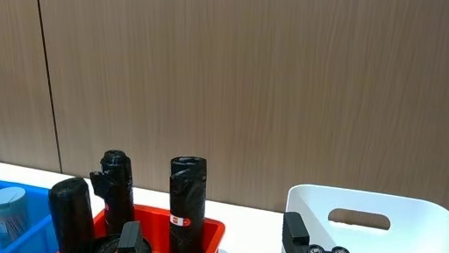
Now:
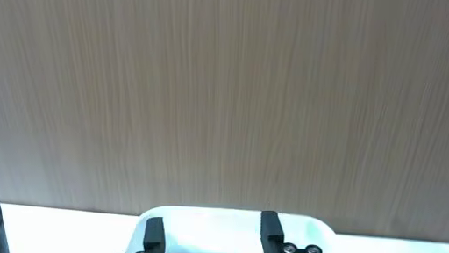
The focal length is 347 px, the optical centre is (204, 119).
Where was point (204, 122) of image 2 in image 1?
[331, 129]
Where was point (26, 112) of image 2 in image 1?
[192, 116]
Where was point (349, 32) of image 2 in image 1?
out of view
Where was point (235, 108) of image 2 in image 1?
[358, 118]
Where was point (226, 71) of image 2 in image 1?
[353, 89]
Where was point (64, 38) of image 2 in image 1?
[233, 62]
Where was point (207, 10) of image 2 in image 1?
[343, 44]
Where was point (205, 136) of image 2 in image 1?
[331, 141]
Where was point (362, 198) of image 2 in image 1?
out of view
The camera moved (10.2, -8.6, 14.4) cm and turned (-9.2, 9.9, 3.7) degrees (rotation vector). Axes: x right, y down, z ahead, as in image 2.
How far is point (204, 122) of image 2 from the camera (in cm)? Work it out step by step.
Same point in image 1: (331, 129)
Lens distortion: small
Corrected for the turn = (331, 129) rotated by (9.2, -9.9, -3.7) degrees = (266, 68)
Shift in x = 266 - 204 = 62 px
Pixels from centre = 266 - 204 = 62 px
Depth = (focal length * move right - pixels from centre * move ahead) / shift = (347 * 10.2 - 62 * 14.4) / 62 = (3539.4 - 892.8) / 62 = 2646.6 / 62 = 42.7 cm
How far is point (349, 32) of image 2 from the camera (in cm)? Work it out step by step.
Same point in image 1: out of view, so can't triangulate
Depth ~ 34.8 cm
